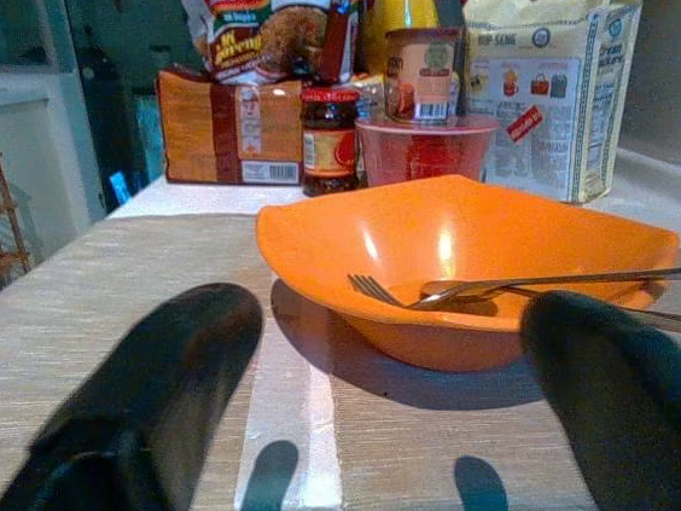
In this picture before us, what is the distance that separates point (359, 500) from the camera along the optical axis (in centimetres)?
16.7

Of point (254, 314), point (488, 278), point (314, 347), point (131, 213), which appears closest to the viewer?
point (254, 314)

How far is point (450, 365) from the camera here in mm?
221

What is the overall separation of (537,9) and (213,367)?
1.700 feet

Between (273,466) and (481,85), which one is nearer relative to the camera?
(273,466)

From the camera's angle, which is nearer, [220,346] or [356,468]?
[220,346]

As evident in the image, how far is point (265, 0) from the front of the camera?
19.65 inches

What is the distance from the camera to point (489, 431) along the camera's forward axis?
19.5cm

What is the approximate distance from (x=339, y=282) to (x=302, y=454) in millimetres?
109

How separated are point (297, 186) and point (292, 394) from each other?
1.244ft

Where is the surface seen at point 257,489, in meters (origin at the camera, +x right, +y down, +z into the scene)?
(-0.029, 0.083, 0.171)

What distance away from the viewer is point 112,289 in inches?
12.61

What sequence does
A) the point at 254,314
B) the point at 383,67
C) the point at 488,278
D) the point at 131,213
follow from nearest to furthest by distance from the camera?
the point at 254,314 < the point at 488,278 < the point at 131,213 < the point at 383,67

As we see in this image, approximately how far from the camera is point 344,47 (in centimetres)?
51.9

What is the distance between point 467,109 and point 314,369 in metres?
0.404

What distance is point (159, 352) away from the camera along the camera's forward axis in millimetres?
70

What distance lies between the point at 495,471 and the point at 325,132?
38.9cm

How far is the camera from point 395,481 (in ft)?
0.572

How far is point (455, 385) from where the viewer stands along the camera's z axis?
0.222 meters

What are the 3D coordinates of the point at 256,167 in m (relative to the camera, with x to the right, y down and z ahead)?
(-0.097, -0.102, 0.563)

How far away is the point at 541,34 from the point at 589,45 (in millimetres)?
44

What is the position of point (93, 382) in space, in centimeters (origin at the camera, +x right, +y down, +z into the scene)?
(-3.3, 1.7, 6.5)

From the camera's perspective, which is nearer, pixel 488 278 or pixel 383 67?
pixel 488 278
